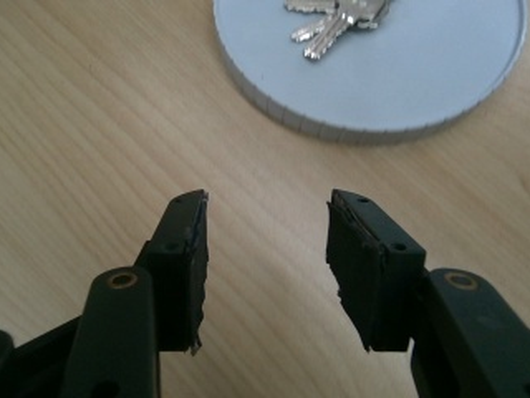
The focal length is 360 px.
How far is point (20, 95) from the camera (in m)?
0.207
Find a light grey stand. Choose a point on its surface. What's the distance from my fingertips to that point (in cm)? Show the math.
Where the fingertips would meet: pixel (266, 219), depth ≈ 11.2 cm
Light grey stand: pixel (418, 92), depth ≈ 18.1 cm
Forward = object depth - fingertip depth = 18.1 - 11.2 = 6.9 cm
Right of the fingertips ≈ 8.2 cm
Down from the fingertips ≈ -6.0 cm
Distance = √(forward² + right² + down²) = √(6.9² + 8.2² + (-6.0)²) = 12.3 cm
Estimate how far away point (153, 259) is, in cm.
7.3
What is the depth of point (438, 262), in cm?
16.8
